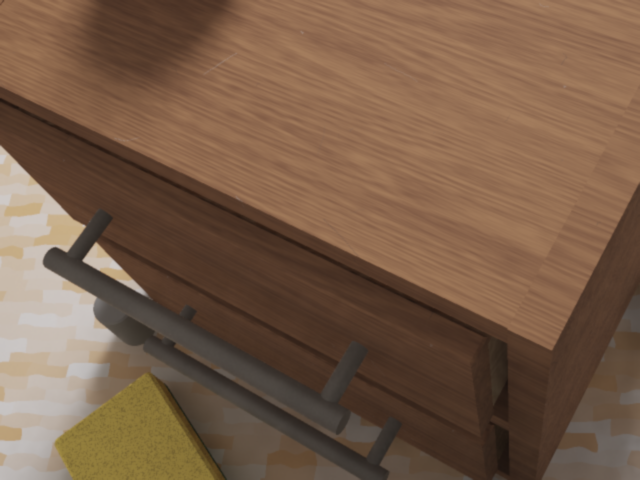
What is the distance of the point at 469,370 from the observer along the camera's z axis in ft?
0.960

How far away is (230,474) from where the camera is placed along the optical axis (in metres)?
0.535

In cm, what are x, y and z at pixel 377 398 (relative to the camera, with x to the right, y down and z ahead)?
(2.9, 7.9, 43.4)

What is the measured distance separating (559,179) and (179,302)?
286 mm

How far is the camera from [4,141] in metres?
0.389

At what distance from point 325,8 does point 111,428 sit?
1.011 feet

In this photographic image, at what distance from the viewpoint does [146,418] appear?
530mm

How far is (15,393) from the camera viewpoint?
58.8 centimetres

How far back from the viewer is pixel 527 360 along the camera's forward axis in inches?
11.36

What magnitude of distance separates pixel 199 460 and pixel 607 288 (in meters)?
0.271

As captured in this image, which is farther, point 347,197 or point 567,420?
point 567,420

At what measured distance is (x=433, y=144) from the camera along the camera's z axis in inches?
12.08

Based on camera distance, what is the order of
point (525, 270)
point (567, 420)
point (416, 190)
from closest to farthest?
point (525, 270) < point (416, 190) < point (567, 420)

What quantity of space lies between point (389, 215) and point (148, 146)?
0.098 metres

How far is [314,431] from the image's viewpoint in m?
0.462

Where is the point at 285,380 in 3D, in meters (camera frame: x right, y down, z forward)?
(-0.014, 0.056, 0.348)

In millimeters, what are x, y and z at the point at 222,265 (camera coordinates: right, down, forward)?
(-41, 11, 363)

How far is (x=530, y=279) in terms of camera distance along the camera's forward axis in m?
0.278

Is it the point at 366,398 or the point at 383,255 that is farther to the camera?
the point at 366,398

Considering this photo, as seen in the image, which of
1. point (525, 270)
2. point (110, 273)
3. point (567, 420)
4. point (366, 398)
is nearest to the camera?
point (525, 270)

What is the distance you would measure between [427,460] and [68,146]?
284 mm

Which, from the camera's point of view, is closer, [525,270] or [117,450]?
[525,270]

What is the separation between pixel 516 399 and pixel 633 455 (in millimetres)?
196
